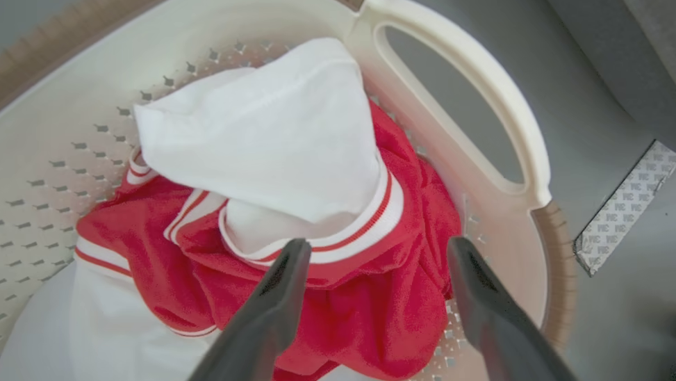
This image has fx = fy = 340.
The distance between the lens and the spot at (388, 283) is 17.1 centimetres.
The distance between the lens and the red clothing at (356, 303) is 17.5 centimetres.
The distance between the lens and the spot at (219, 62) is 18.4 centimetres.
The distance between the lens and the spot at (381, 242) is 15.3 centimetres.
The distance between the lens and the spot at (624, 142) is 33.8 centimetres.
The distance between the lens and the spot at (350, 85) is 15.8 centimetres.
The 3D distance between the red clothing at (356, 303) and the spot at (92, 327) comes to 16.3 centimetres.
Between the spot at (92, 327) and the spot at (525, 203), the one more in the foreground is the spot at (525, 203).
